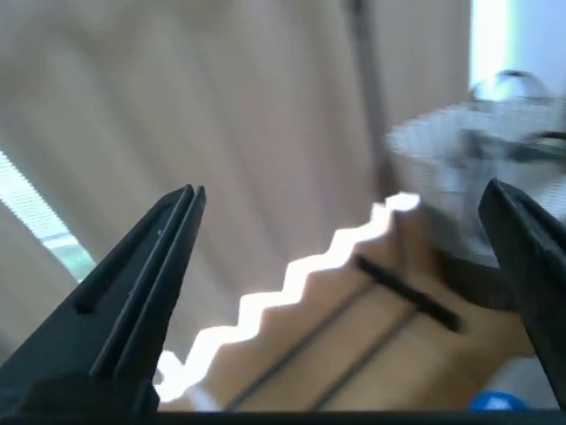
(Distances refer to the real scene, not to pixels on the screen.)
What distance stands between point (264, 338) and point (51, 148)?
0.720m

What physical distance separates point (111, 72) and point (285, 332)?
2.587 ft

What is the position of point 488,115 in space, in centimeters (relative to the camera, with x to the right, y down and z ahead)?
(52.2, -24.8, 93.5)

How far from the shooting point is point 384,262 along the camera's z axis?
1.196 metres

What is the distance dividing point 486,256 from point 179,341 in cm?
82.5

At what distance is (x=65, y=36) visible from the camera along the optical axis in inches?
26.57

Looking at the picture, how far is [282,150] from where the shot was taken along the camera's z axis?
1015mm

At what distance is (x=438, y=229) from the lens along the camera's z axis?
0.964 meters

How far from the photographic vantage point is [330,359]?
101.5 cm

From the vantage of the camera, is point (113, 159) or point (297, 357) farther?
point (297, 357)

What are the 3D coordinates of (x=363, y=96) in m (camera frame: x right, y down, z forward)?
(0.228, -0.330, 1.071)

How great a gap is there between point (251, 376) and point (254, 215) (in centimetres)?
43.4

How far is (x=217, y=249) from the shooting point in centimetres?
104.1

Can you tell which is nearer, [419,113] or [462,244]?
[462,244]

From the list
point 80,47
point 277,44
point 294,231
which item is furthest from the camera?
point 294,231

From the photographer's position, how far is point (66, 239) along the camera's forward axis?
81.6cm

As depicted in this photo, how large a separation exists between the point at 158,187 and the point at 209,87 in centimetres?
24.6

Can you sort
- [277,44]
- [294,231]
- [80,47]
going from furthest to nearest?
1. [294,231]
2. [277,44]
3. [80,47]

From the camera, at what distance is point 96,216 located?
83.9 centimetres

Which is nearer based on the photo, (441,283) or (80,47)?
(80,47)

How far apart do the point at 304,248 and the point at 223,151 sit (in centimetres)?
44.2

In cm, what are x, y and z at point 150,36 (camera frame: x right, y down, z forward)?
(-25.3, -33.8, 74.9)

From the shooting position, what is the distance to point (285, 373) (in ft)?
3.344
